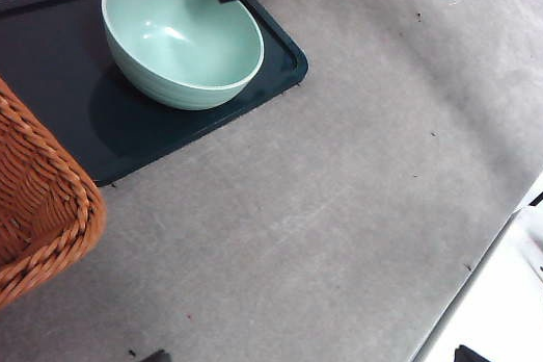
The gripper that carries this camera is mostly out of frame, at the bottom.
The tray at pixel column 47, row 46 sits 14.4 inches from the gripper's fingertips.
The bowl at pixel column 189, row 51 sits 14.8 inches from the gripper's fingertips.
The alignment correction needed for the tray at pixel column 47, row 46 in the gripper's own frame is 8.1 inches left and 3.5 inches up.
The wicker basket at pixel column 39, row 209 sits 9.2 inches from the gripper's fingertips.
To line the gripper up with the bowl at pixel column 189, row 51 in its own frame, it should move 4.4 inches left and 3.4 inches up.
